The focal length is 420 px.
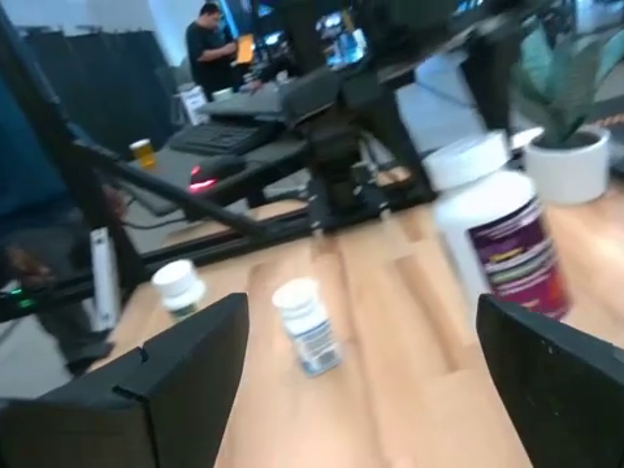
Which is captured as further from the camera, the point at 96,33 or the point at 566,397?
the point at 96,33

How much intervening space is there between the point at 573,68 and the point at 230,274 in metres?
0.51

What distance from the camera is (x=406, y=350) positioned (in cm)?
39.9

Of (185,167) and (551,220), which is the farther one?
(185,167)

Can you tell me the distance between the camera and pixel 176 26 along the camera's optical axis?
188.04 inches

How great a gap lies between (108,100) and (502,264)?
4666 mm

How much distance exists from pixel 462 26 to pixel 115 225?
57.5 cm

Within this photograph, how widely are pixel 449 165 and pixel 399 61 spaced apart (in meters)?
0.07

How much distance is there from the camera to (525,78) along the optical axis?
490 millimetres

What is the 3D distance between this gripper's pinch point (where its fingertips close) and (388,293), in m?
0.39

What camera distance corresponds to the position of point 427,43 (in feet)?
0.79

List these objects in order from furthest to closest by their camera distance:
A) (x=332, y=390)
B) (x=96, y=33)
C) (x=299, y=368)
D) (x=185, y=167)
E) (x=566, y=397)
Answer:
1. (x=96, y=33)
2. (x=185, y=167)
3. (x=299, y=368)
4. (x=332, y=390)
5. (x=566, y=397)

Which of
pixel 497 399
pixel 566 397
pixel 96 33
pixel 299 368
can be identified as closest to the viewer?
pixel 566 397

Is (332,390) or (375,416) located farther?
(332,390)

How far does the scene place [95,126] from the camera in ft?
13.10

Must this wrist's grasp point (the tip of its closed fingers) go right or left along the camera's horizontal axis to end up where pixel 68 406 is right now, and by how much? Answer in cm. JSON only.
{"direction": "left", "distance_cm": 4.0}

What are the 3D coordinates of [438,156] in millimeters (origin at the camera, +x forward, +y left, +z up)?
(257, -79, 48)

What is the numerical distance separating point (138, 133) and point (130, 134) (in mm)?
116

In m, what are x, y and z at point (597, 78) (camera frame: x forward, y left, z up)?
(0.453, -0.318, 0.173)

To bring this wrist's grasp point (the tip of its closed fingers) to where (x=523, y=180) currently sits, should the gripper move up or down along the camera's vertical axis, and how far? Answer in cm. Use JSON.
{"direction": "up", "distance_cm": 5.1}

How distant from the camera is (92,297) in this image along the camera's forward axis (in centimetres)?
69.8

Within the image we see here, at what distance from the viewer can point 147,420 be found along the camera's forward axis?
59mm

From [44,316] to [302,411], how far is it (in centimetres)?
55.5

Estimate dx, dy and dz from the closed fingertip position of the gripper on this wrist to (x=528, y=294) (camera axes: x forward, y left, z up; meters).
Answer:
(0.137, -0.115, -0.017)

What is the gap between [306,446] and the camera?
0.34 m

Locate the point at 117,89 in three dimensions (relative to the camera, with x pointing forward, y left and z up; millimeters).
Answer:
(4304, 1950, 1458)

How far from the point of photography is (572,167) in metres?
0.51
